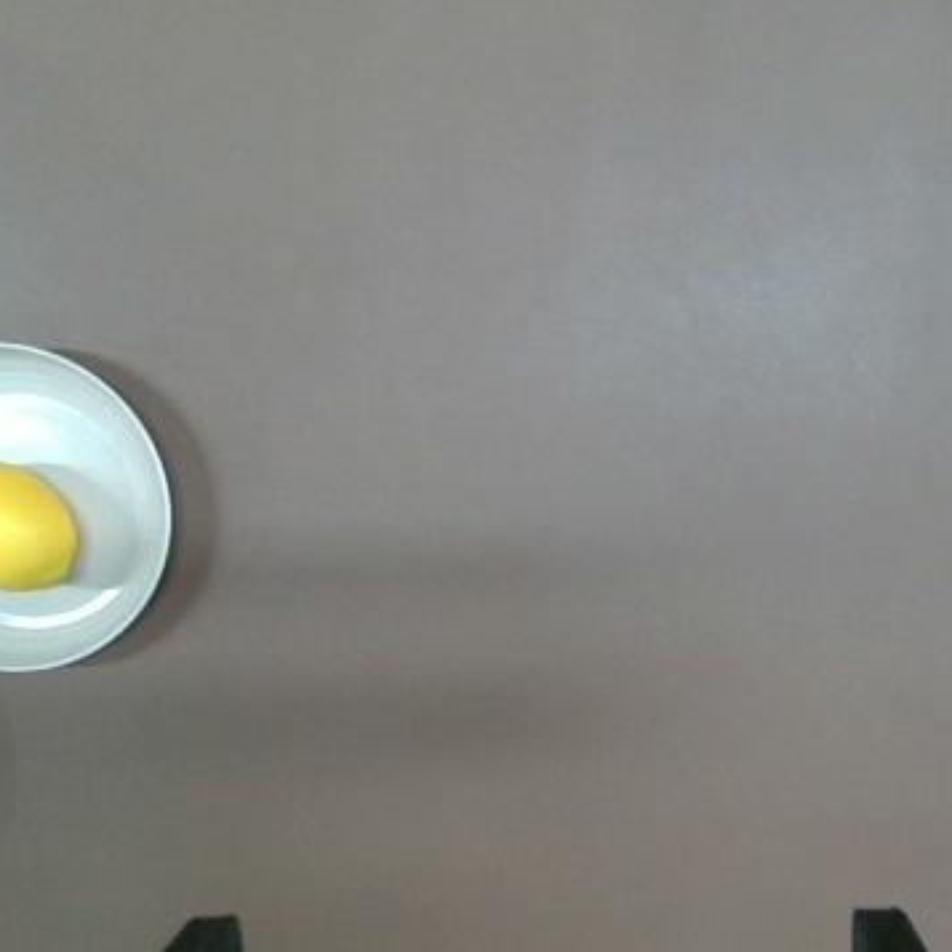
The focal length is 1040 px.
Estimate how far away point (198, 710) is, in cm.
66.1
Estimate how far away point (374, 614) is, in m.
0.654
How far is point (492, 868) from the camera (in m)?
0.679
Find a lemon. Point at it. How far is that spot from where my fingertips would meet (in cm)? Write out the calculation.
Where the fingertips would meet: at (551, 926), depth ≈ 16.4 cm
Lemon: at (1, 521), depth ≈ 57.7 cm
Ahead = object depth - fingertip depth = 57.7 - 16.4 = 41.3 cm
Right of the fingertips ≈ -33.8 cm
Down from the fingertips ≈ -7.6 cm
Distance = sqrt(ahead^2 + right^2 + down^2) = sqrt(41.3^2 + (-33.8)^2 + (-7.6)^2) = 53.9 cm
